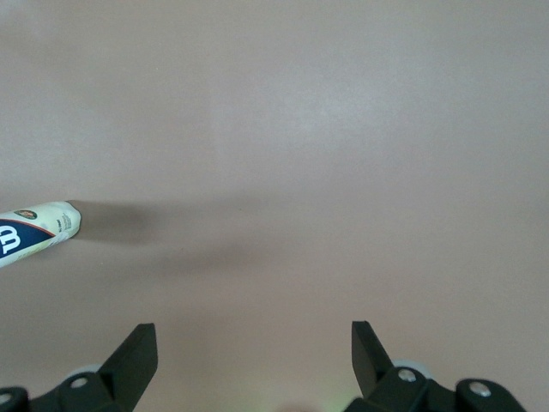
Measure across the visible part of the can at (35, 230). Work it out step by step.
Actual size ≈ 7.0 cm
Edge pixels: (26, 207), (43, 248)
Size in the image = sqrt((43 - 26)^2 + (248 - 207)^2) = 44 px
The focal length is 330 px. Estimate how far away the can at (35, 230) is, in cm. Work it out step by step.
Distance from the camera = focal length * actual size / size in the image = 330 * 7.0 / 44 = 52.5 cm
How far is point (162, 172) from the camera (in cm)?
61.5
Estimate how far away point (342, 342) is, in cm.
67.5
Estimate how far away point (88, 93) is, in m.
0.590
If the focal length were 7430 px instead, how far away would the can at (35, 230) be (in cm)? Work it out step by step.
Distance from the camera = focal length * actual size / size in the image = 7430 * 7.0 / 44 = 1182.0 cm
